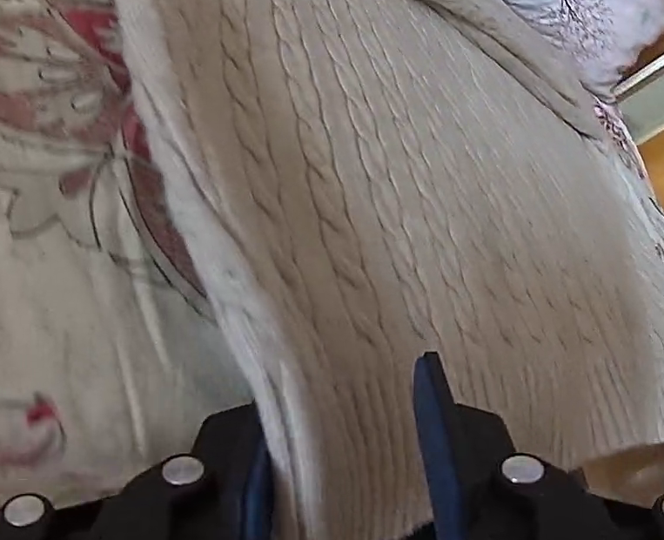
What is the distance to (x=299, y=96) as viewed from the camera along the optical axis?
175mm

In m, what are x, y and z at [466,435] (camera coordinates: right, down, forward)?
(0.023, 0.029, 0.089)

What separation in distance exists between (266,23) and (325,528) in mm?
166

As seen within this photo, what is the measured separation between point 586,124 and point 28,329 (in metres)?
0.501

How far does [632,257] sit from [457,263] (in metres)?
0.268

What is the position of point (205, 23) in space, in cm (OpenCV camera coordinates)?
(-4.2, -7.9, 15.7)

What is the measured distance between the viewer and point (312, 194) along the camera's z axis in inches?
6.28

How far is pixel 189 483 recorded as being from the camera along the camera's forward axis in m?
0.076

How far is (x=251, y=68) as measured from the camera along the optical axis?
0.164 meters

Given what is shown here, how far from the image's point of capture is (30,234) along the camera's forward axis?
102 mm

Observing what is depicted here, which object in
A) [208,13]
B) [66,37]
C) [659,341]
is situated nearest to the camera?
[66,37]

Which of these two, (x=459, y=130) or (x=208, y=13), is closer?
(x=208, y=13)

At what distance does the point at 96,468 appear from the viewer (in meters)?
0.092

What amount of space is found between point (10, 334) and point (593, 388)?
0.231m

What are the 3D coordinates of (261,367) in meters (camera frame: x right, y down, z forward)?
(-0.014, 0.019, 0.102)

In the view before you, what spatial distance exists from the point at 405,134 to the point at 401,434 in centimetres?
12.2

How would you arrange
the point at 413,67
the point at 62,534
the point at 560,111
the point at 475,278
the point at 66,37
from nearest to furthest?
1. the point at 62,534
2. the point at 66,37
3. the point at 475,278
4. the point at 413,67
5. the point at 560,111

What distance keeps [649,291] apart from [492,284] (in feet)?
0.825

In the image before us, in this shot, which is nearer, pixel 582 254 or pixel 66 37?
pixel 66 37

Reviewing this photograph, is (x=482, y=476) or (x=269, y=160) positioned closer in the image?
(x=482, y=476)

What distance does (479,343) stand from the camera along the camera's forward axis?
18.1 centimetres

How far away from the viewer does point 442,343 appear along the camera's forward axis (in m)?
0.168

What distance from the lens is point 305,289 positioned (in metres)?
0.138
